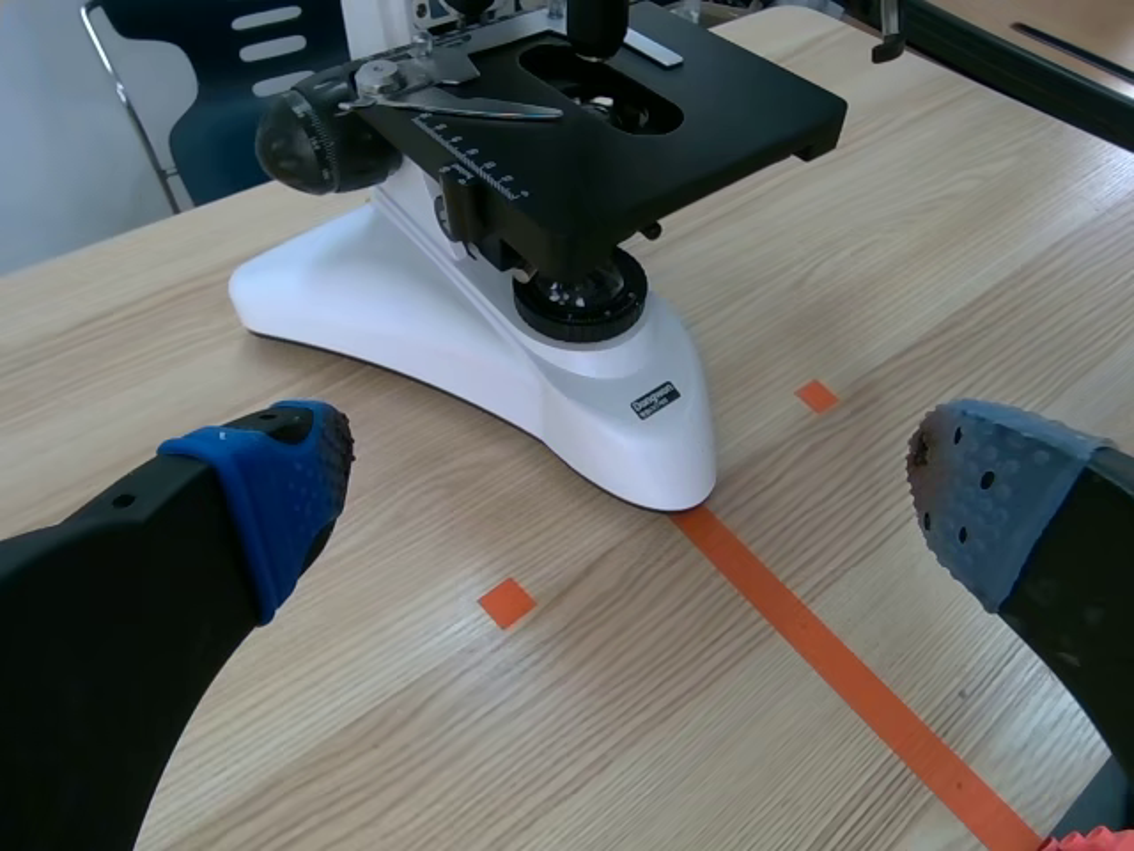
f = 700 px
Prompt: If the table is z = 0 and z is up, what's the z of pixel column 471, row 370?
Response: Its height is 4.8 cm.

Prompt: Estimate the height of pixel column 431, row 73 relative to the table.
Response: Its height is 17.9 cm.

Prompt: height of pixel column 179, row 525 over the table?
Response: It's 23.4 cm up.

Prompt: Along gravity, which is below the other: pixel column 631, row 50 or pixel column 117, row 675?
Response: Pixel column 631, row 50 is lower.

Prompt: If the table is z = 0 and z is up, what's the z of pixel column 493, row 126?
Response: It's 17.7 cm up.

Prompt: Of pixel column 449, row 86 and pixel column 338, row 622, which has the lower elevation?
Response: Pixel column 338, row 622 is lower.

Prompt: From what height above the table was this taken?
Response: It's 30.3 cm up.

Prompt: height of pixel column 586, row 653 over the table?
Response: It's 0.0 cm up.

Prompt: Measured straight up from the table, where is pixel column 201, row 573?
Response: It's 22.7 cm up.

